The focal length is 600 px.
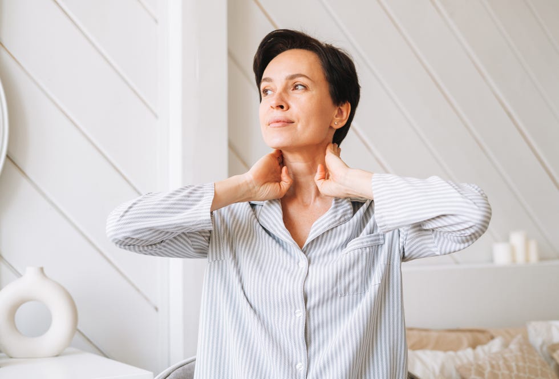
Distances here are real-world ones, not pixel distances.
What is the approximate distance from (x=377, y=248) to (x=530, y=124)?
1764mm

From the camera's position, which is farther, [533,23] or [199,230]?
[533,23]

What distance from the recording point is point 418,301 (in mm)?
2457

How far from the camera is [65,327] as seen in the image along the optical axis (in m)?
1.82

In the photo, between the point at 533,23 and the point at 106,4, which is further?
the point at 533,23

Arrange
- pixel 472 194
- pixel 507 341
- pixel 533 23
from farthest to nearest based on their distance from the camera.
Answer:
1. pixel 533 23
2. pixel 507 341
3. pixel 472 194

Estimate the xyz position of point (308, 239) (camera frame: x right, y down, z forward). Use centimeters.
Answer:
(7, 12, 140)

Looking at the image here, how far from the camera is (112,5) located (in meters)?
2.14

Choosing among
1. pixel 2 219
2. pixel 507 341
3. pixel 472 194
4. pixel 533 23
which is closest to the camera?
pixel 472 194

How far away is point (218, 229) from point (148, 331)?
0.86 metres

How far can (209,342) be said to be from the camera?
140 cm

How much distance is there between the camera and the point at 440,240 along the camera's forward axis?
1.34 meters

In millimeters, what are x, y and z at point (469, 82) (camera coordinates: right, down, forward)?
(868, -488, 2736)

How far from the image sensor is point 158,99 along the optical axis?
2.19 meters

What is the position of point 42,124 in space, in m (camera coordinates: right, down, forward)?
(-0.79, -0.22, 2.01)

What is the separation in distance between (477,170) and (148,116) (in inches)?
58.7

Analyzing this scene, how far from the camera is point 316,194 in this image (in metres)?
1.52

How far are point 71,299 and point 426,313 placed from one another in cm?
140

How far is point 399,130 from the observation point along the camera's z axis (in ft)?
8.57

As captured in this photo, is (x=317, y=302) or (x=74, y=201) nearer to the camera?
(x=317, y=302)

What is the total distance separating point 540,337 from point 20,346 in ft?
6.23

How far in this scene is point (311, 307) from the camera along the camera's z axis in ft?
4.40

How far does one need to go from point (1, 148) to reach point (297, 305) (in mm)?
1167
